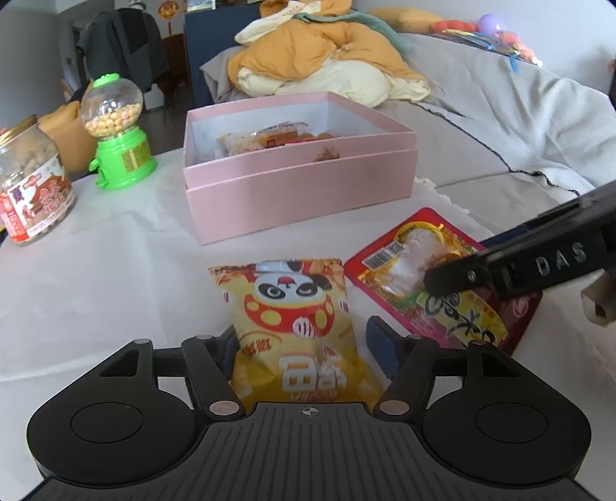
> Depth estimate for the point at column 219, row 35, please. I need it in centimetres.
109.8 cm
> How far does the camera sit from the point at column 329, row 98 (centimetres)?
35.7 cm
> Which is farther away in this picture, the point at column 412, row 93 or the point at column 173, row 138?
The point at column 173, row 138
